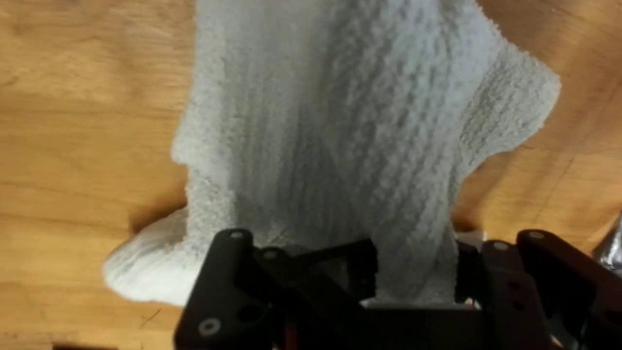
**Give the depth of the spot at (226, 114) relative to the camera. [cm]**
The spot at (226, 114) has a depth from the camera of 14.7 cm.

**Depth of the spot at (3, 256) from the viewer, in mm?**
From where the picture was taken, the spot at (3, 256) is about 187 mm away.

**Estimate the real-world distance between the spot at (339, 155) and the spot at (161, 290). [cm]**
Taking depth into account, the spot at (339, 155) and the spot at (161, 290) are 11.7 cm apart.

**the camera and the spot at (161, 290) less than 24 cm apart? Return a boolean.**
True

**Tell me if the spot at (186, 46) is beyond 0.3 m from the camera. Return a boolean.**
False

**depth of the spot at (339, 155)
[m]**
In camera coordinates, the spot at (339, 155) has a depth of 0.127 m.

